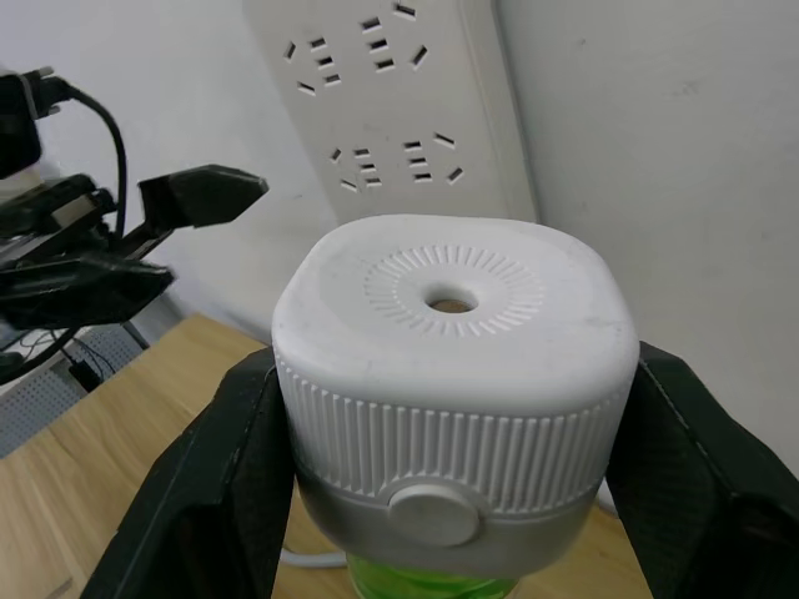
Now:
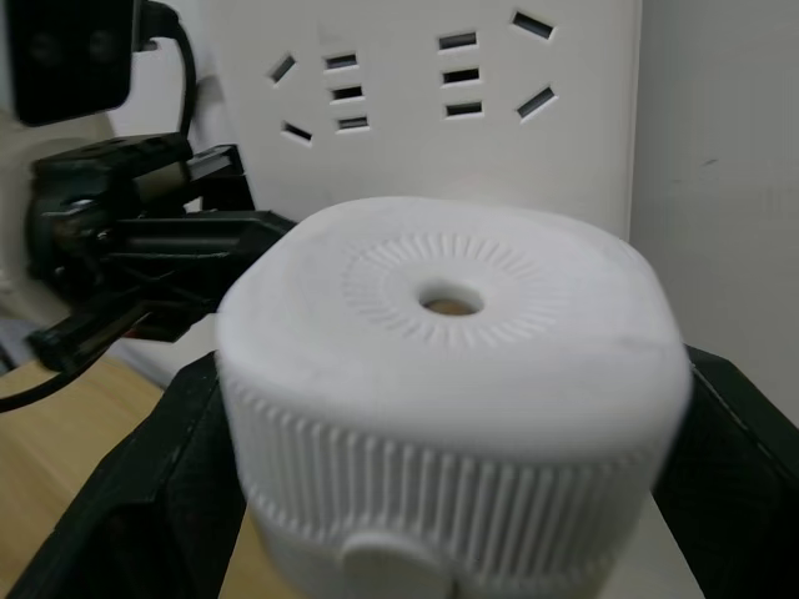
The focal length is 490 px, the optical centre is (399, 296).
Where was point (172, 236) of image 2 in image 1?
moved
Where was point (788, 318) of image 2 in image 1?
[675, 151]
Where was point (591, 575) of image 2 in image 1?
on the gripper
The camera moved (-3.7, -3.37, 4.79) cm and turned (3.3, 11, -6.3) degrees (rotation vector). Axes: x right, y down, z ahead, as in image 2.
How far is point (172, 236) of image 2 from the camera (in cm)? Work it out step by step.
In image 1: it moved, so can't triangulate
Estimated depth ~ 12.3 cm
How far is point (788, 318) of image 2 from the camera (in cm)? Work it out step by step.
In image 1: (675, 151)
Lens distortion: small
Corrected for the turn = (675, 151) rotated by (-3.3, -11, 6.3) degrees = (570, 215)
Parallax in x = 570 - 788 = -218 px
Pixels from centre = 570 - 399 = 171 px
Depth = (focal length * move right - pixels from centre * move ahead) / parallax = (490 * (-3.7) - 171 * 4.79) / (-218) = (-1813 - 819.09) / (-218) = -2632.09 / (-218) = 12.1 cm
